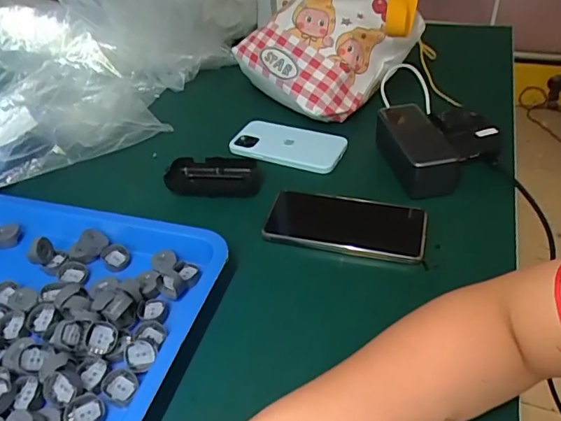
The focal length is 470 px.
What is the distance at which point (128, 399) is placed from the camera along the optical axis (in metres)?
0.370

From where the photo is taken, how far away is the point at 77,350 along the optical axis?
1.283ft

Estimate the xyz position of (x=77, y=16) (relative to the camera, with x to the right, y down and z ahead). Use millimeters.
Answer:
(-334, -320, 773)

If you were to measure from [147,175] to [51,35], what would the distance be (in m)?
0.377

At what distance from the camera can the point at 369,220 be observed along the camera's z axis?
1.762 feet

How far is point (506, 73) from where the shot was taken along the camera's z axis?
40.80 inches

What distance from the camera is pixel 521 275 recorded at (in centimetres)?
34.2

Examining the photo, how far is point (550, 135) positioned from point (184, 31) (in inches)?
63.76

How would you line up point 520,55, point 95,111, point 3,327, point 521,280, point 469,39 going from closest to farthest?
point 521,280 → point 3,327 → point 95,111 → point 469,39 → point 520,55

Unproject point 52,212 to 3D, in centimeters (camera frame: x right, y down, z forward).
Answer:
(-25.1, 0.2, 51.5)

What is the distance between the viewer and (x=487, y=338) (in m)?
0.316

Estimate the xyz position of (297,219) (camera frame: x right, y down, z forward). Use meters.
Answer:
(0.020, 0.010, 0.544)

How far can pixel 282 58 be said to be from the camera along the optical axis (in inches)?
25.24

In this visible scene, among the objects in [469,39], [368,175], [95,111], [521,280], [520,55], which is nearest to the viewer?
[521,280]

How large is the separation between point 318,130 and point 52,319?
1.266ft

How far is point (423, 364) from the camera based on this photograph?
31.4cm

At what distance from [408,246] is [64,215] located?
0.388 metres

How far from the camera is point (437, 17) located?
1703 mm

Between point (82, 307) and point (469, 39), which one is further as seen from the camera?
point (469, 39)

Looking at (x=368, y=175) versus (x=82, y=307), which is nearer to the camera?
(x=82, y=307)

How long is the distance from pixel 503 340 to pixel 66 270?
1.310 feet

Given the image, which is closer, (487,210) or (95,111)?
(487,210)

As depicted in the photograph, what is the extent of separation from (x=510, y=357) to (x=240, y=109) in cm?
56.1
